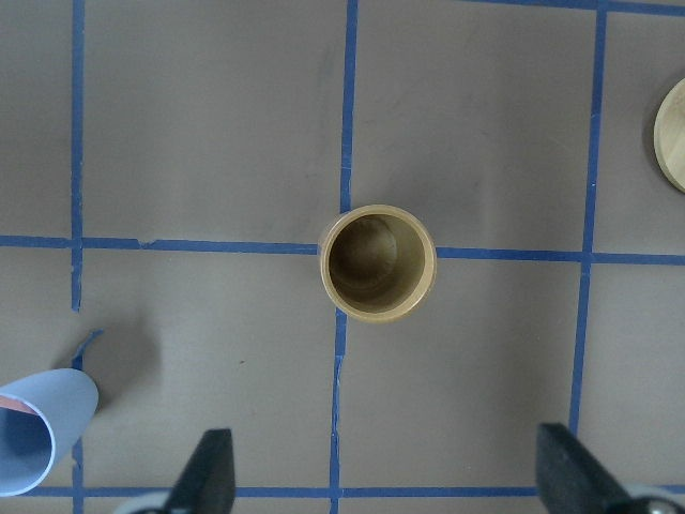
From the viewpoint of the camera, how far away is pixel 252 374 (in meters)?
0.472

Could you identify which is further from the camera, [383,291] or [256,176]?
[256,176]

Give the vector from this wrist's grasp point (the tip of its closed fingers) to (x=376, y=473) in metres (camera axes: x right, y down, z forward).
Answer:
(0.016, 0.158, 0.329)

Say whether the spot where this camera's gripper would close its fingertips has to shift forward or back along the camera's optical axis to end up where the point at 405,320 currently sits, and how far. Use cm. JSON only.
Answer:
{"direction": "forward", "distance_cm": 31.8}

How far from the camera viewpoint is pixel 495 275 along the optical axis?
1.574 feet

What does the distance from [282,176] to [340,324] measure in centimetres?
15.1

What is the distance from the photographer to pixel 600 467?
0.120m

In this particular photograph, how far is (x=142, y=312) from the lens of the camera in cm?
46.1

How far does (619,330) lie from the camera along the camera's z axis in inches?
19.40

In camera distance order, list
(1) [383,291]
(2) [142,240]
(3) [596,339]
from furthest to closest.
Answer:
1. (3) [596,339]
2. (2) [142,240]
3. (1) [383,291]

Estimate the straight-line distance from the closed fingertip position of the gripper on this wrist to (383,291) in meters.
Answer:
0.265

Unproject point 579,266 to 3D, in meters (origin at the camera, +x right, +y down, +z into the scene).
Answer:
(0.226, 0.012, 0.485)

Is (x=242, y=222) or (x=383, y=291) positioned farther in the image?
(x=242, y=222)

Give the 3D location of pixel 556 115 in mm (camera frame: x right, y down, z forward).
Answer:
(197, -132, 471)

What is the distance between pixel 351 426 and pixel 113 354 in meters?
0.236

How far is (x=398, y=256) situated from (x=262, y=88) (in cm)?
19.7

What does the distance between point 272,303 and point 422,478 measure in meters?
0.230

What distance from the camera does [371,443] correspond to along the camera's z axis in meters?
0.486

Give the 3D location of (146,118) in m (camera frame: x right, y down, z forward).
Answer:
(-0.183, -0.123, 0.447)

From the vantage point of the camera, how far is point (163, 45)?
17.44 inches

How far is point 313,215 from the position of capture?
46.3 cm

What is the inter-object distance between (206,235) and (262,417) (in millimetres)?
183

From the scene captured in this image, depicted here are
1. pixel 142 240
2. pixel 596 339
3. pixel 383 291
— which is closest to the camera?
pixel 383 291

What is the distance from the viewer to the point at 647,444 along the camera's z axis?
50.5 centimetres

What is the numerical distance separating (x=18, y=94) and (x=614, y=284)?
1.922ft

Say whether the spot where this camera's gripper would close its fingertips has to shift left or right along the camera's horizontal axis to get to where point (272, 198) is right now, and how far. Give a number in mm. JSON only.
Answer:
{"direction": "left", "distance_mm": 82}

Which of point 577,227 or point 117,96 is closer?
point 117,96
